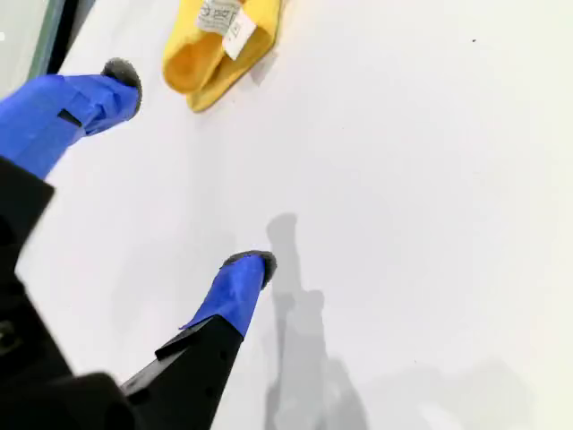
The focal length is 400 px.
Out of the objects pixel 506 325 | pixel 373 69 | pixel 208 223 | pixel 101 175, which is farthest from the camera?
pixel 101 175

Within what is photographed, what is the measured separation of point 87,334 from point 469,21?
0.313 meters

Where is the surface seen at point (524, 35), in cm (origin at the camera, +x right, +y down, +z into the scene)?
(7.3, -5.6, 12.6)

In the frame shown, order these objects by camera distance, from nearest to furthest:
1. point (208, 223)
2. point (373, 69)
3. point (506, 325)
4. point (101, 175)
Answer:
point (506, 325) → point (373, 69) → point (208, 223) → point (101, 175)

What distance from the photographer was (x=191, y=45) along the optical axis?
0.730ft

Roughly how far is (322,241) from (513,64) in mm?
91

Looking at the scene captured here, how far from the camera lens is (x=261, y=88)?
21.1 cm

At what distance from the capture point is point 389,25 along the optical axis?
0.528 feet

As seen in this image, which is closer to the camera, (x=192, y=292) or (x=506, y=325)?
(x=506, y=325)

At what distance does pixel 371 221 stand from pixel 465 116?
48 mm

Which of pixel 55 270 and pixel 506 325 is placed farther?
pixel 55 270

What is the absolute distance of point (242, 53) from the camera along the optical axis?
0.220 metres

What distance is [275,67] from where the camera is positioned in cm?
20.6

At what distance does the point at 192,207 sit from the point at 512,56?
176 mm

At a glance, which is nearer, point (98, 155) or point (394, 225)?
point (394, 225)

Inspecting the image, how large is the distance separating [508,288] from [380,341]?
47mm

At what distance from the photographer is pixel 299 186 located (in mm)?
182

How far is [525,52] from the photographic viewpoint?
4.91 inches

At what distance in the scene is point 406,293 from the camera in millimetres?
140

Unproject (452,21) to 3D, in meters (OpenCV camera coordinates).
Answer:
(0.057, -0.067, 0.143)

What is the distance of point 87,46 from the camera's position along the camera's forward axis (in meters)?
0.419

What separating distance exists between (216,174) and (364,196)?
10.1 cm

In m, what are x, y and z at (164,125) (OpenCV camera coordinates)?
(-0.086, -0.061, 0.279)
